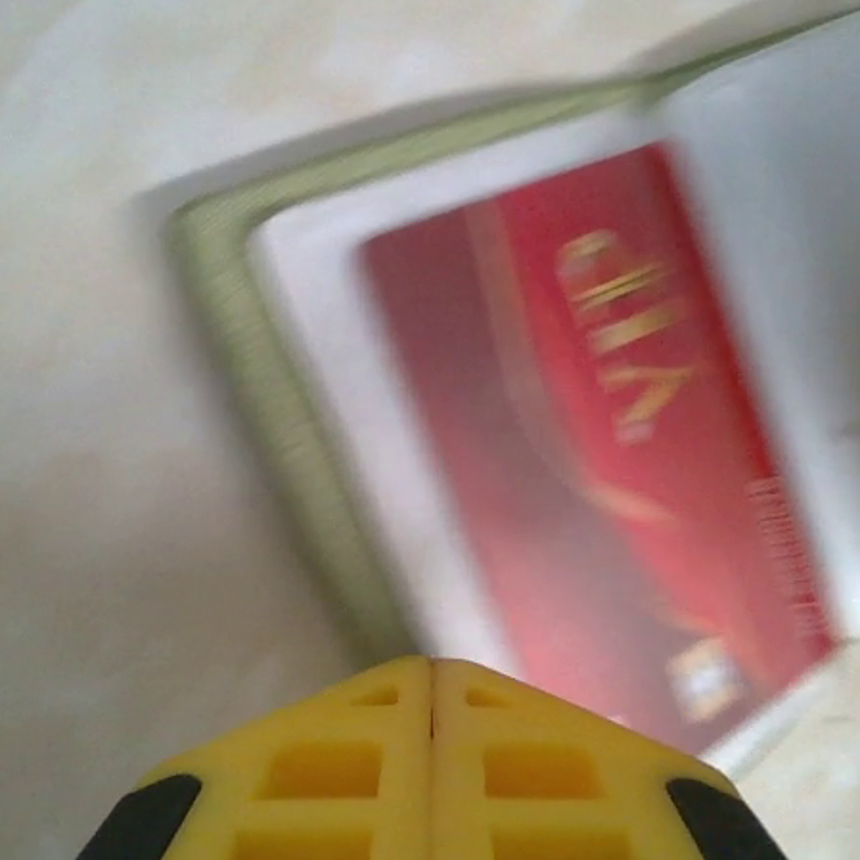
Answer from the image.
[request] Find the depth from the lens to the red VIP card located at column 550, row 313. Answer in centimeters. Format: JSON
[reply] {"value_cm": 10.1}
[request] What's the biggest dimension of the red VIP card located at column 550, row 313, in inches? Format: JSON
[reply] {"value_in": 3.3}
